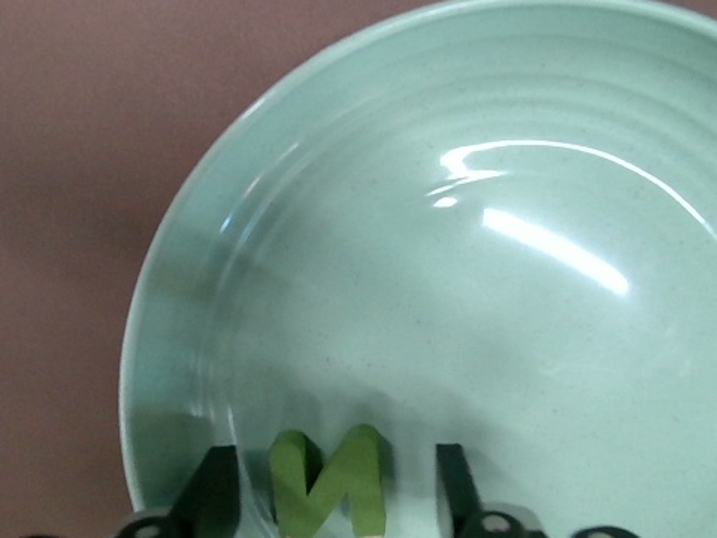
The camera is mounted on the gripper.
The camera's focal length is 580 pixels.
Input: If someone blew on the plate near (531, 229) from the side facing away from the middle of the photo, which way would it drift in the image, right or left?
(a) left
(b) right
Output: (a)
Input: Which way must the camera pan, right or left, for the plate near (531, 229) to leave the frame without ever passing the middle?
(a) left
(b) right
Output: (a)
